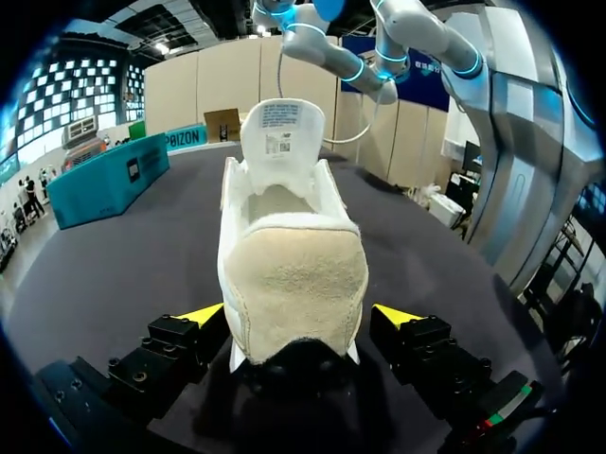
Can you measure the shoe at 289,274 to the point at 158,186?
Around 21.5 inches.
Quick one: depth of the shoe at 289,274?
About 2.2 inches.
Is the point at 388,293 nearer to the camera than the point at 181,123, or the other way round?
That's the point at 388,293.
